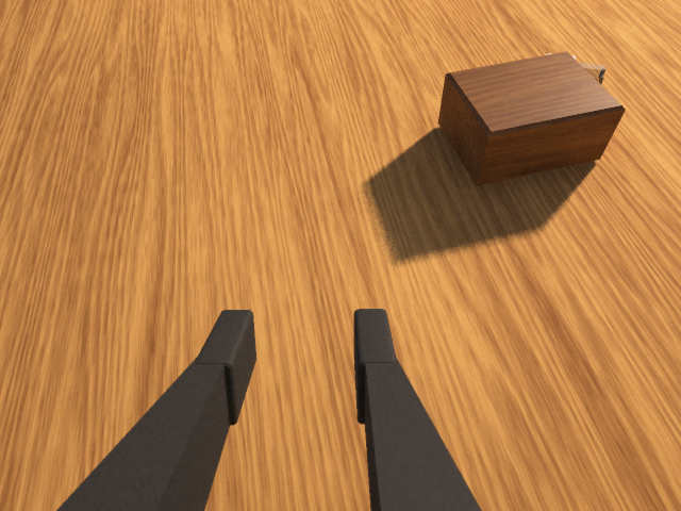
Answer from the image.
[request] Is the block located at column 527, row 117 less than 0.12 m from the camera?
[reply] no
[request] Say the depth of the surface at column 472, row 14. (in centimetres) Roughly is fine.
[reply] about 31 cm
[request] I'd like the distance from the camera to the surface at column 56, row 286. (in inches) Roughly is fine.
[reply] about 8 in
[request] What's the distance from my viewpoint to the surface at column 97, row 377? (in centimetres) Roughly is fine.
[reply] about 17 cm
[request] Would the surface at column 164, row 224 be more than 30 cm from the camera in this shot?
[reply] no
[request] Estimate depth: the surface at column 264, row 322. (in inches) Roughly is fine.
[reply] about 7 in
